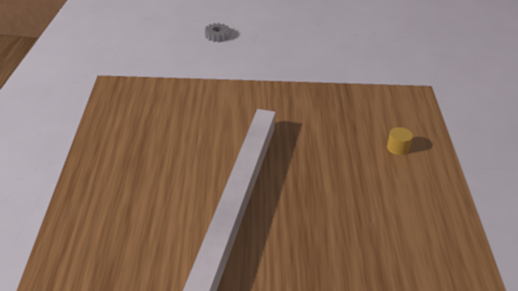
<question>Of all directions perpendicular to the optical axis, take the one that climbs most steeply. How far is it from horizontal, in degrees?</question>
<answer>51°</answer>
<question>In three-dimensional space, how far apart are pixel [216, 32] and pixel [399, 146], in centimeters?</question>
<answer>27 centimetres</answer>
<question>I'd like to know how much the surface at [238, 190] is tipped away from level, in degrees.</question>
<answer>0°</answer>
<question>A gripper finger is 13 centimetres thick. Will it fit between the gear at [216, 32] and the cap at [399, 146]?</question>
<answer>yes</answer>
